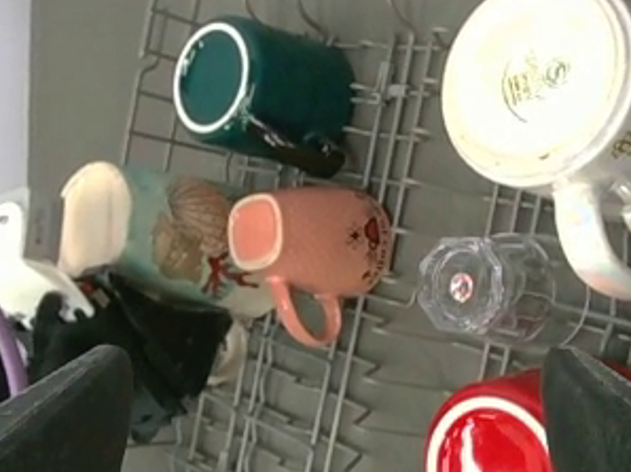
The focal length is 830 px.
Suppose the gripper picks items starting from the bottom of the frame and working up. Which of the cup or the pink mug at (316,240) does it pick first?
The pink mug.
Because of the cup, which side of the frame is the risky lane, right or left?
Right.
Which way does the pink mug at (316,240) slide in the picture if it's pulled toward the cup, left or right?
Right.
A time-of-flight sensor at the camera times light round trips. Which gives the shorter round trip: the dark teal mug at (259,92) or the cup?
The cup.
If the camera were focused on the pink mug at (316,240), would switching to the cup mean focusing nearer?
Yes.
